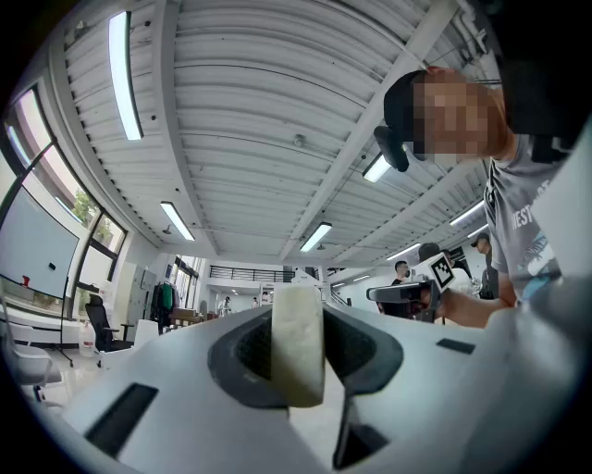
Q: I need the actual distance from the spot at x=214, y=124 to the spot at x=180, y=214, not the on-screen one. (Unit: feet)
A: Roughly 6.7 ft.
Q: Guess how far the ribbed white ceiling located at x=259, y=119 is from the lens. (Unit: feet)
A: Roughly 3.7 ft.
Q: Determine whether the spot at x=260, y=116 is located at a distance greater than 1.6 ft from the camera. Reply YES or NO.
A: YES.
